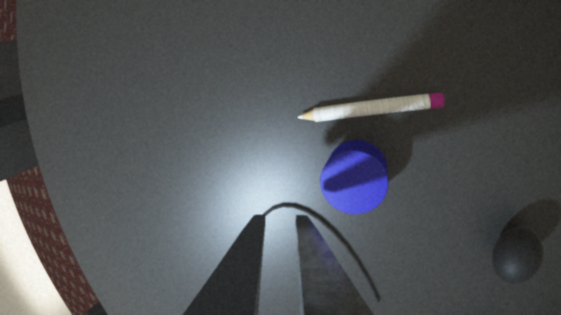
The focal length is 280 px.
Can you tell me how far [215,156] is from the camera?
0.225 meters

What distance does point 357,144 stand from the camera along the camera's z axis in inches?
6.73

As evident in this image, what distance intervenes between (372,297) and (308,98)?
0.590 ft

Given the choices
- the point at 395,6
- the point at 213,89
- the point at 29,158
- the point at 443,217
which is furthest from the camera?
the point at 29,158

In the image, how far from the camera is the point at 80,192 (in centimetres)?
33.2

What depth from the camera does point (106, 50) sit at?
0.769 ft

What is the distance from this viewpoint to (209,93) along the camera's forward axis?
0.209 m

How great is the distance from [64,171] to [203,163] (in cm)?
28.3

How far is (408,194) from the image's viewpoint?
0.181m

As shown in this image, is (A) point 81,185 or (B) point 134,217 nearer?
(B) point 134,217

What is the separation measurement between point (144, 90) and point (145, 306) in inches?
13.77

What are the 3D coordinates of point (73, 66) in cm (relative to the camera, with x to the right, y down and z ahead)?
(-25.2, -11.0, 26.2)

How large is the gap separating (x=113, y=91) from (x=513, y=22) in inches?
13.62

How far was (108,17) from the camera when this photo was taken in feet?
0.727

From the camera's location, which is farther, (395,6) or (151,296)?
(151,296)

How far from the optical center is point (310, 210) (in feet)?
0.693

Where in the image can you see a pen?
[375,107]

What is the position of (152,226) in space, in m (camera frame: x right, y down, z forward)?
(-0.144, 0.078, 0.286)

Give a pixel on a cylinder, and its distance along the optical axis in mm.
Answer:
(355, 177), 164 mm
